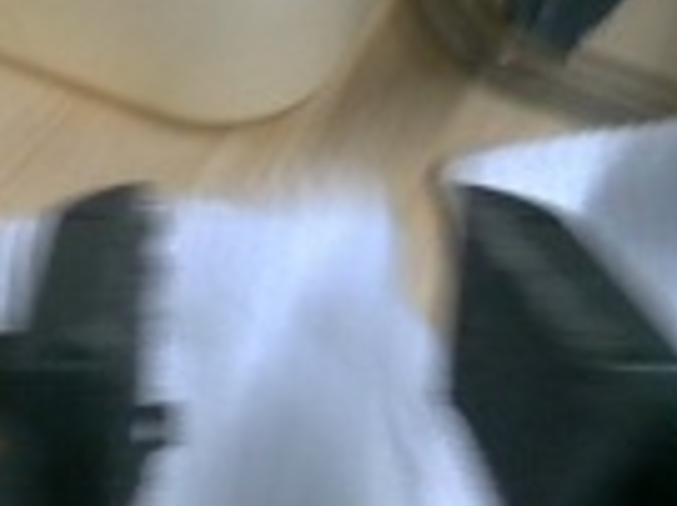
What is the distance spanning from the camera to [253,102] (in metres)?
0.190

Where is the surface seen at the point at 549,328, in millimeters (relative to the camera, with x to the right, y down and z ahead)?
(15, 5, 81)

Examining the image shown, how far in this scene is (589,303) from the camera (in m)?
0.084

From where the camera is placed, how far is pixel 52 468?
74mm

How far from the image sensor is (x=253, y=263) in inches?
7.15

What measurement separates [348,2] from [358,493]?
0.263 feet

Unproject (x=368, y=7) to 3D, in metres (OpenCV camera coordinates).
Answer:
(0.005, -0.045, 0.201)

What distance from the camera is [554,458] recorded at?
0.080 meters

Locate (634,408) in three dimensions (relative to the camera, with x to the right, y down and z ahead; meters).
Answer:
(0.019, 0.010, 0.075)

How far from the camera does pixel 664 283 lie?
18.5 centimetres

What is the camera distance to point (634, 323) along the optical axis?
81 millimetres

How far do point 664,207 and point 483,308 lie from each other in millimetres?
108

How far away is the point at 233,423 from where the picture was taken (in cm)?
16.8

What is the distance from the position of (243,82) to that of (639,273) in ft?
0.238

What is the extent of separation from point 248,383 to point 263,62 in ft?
0.175

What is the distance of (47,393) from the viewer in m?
0.073

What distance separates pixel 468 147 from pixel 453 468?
0.059 metres
